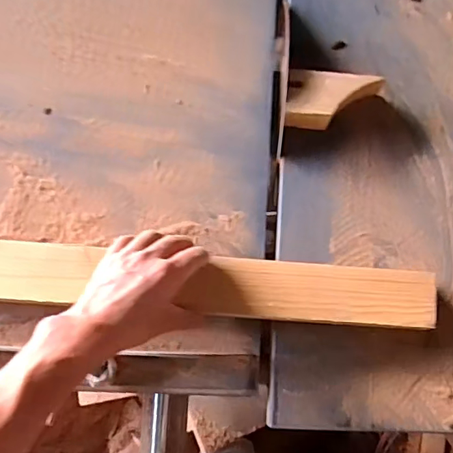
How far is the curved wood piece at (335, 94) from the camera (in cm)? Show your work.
Opposite edges: (289, 77), (383, 86)
Actual span ≈ 11.0 cm
Span in pixels = √((383 − 289)² + (86 − 77)²) = 94 px
Focal length ≈ 490 px
Distance = focal length × actual span ÷ span in pixels = 490 × 11.0 ÷ 94 = 57.3 cm
